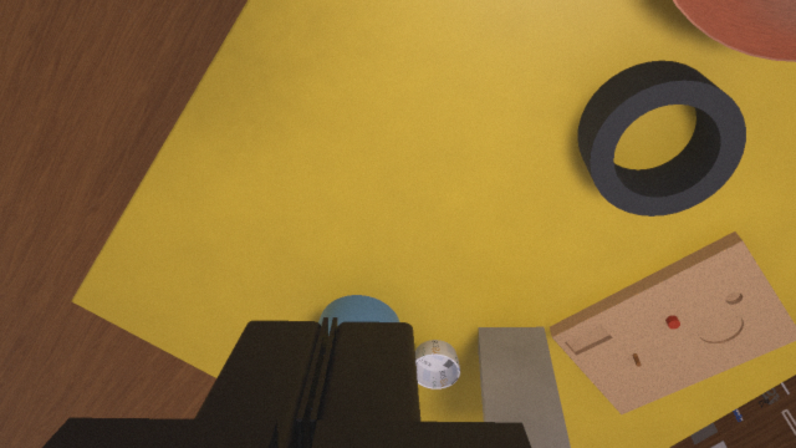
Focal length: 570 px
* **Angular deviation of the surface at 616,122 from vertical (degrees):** 90
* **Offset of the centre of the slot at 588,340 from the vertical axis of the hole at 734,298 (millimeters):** 137
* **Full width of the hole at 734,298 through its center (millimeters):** 15
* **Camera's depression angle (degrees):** 58
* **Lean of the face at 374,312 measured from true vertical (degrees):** 4
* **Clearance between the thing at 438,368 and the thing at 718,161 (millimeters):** 232
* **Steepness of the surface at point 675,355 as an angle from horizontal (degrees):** 0
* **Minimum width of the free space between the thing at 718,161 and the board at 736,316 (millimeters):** 82
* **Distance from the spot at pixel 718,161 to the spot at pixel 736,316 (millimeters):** 201
